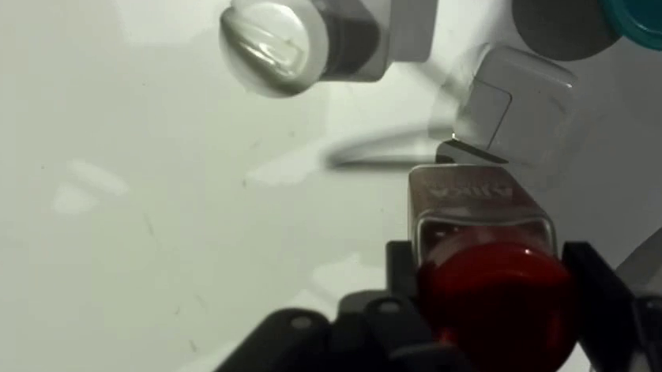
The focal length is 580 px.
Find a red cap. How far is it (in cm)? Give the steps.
Position in the image: (499, 303)
Opposite edges: (442, 240), (562, 363)
Span in the image = sqrt((562 - 442)^2 + (363 - 240)^2) = 172 px
Physical span: about 4.4 cm
Distance from the camera = focal length * physical span / span in the image = 580 * 4.4 / 172 = 14.8 cm
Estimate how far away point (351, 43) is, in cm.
19.5
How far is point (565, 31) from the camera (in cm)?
26.1
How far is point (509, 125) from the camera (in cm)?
25.3
